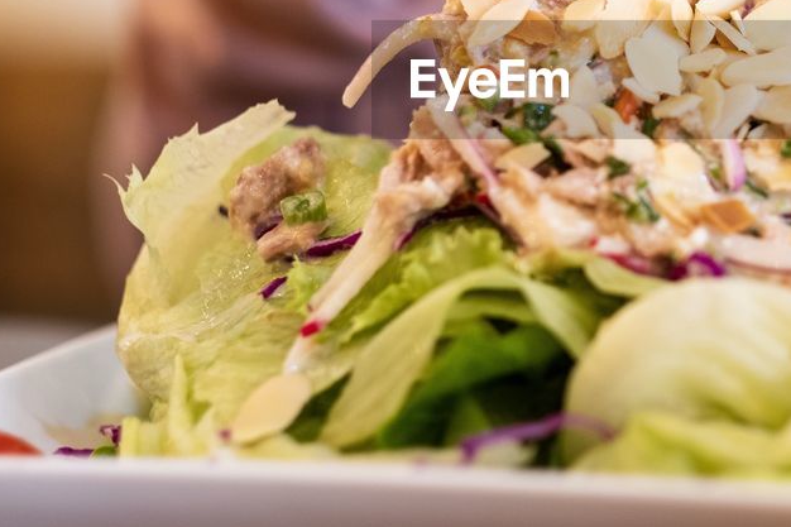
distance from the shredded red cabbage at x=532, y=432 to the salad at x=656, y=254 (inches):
1.5
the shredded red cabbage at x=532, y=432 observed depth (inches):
12.4
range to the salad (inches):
13.2
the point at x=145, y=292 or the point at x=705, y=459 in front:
point at x=705, y=459
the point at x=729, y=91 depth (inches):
14.2
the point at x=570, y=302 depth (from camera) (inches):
13.1
